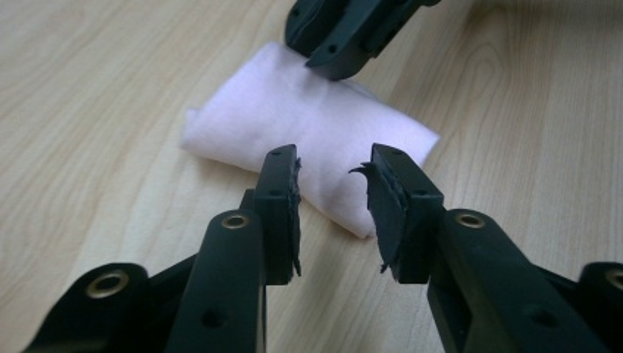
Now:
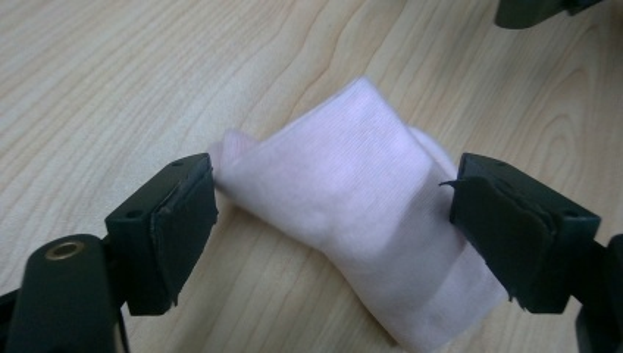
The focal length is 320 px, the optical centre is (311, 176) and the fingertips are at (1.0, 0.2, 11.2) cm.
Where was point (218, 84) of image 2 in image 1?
[192, 82]
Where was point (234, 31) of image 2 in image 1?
[200, 45]
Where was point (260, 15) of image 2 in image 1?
[218, 30]
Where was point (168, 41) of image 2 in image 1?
[153, 63]
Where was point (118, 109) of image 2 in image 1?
[124, 113]
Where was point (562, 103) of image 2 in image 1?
[483, 34]
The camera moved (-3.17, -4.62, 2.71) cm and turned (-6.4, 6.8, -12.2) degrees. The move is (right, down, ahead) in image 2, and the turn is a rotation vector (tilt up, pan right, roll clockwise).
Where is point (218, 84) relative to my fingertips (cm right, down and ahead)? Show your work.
Same point in image 1: (192, 82)
Lens distortion: small
Corrected for the turn = (192, 82) rotated by (6.4, -6.8, 12.2) degrees = (169, 6)
Shift in y = 6 - 84 = -78 px
Pixels from centre = 6 - 176 = -170 px
Depth = (focal length * move down - pixels from centre * move ahead) / shift = (320 * (-4.62) - (-170) * 2.71) / (-78) = (-1478.4 - (-460.7)) / (-78) = -1017.7 / (-78) = 13.0 cm
Right of the camera = (x - centre x) * depth / focal length = (218 - 311) * 13.0 / 320 = -3.8 cm
Down from the camera = (y - centre y) * depth / focal length = (84 - 176) * 13.0 / 320 = -3.7 cm
From the fingertips = (right, down, depth) - fingertips = (-3.8, -3.7, 13.0) - (1.0, 0.2, 11.2) = (-4.8, -3.9, 1.8) cm
Would the fingertips close on that exact spot? no
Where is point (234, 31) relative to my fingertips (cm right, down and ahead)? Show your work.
Same point in image 1: (200, 45)
Lens distortion: small
Corrected for the turn = (200, 45) rotated by (6.4, -6.8, 12.2) degrees = (186, -34)
Shift in y = -34 - 31 = -65 px
Pixels from centre = -34 - 176 = -210 px
Depth = (focal length * move down - pixels from centre * move ahead) / shift = (320 * (-4.62) - (-210) * 2.71) / (-65) = (-1478.4 - (-569.1)) / (-65) = -909.3 / (-65) = 14.0 cm
Right of the camera = (x - centre x) * depth / focal length = (234 - 311) * 14.0 / 320 = -3.4 cm
Down from the camera = (y - centre y) * depth / focal length = (31 - 176) * 14.0 / 320 = -6.3 cm
From the fingertips = (right, down, depth) - fingertips = (-3.4, -6.3, 14.0) - (1.0, 0.2, 11.2) = (-4.4, -6.5, 2.8) cm
Would the fingertips close on that exact spot? no
